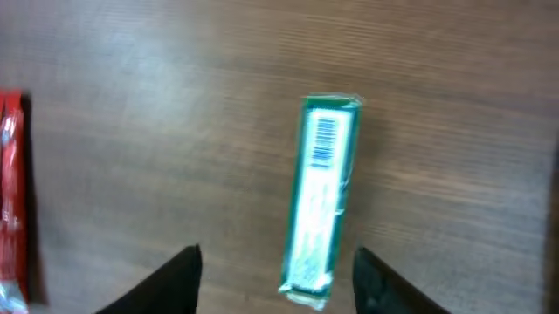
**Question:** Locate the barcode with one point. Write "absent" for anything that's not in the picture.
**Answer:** 325,142

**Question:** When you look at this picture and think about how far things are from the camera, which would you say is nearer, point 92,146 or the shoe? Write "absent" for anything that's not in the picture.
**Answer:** absent

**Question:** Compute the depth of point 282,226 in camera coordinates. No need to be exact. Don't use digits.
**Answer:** One hundred sixty-seven millimetres

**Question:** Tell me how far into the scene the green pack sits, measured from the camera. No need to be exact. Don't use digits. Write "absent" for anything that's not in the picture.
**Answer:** One hundred twenty millimetres

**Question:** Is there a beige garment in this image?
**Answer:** No

